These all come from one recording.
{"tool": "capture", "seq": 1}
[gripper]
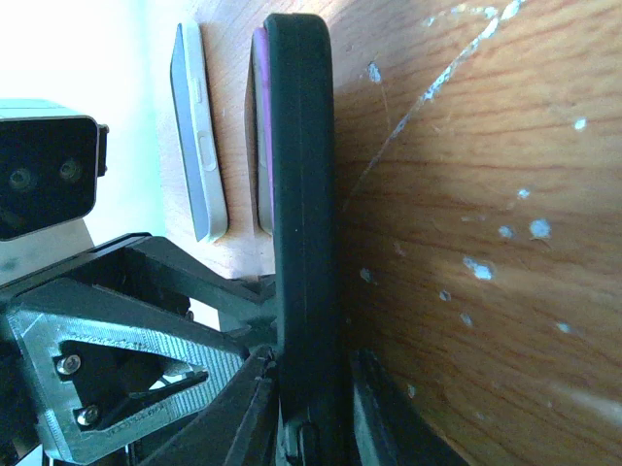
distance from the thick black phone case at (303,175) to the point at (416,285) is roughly 0.04 m
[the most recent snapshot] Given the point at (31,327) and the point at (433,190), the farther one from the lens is the point at (31,327).
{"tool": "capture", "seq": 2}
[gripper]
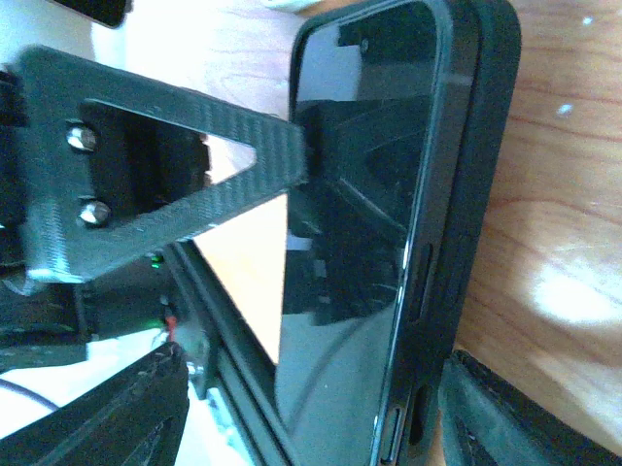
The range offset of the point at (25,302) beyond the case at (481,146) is 0.16 m.
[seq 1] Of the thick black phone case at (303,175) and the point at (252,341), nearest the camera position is the thick black phone case at (303,175).
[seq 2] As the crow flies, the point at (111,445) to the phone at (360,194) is 0.07 m.
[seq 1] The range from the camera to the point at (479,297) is 0.08 m.
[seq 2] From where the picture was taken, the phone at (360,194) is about 0.10 m away.
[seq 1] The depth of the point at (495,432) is 0.08 m.
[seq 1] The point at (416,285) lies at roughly 0.09 m from the camera.
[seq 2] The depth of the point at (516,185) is 0.09 m.
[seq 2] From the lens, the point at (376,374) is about 0.10 m away.
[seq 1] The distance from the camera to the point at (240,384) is 0.07 m.
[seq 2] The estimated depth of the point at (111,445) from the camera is 0.06 m.
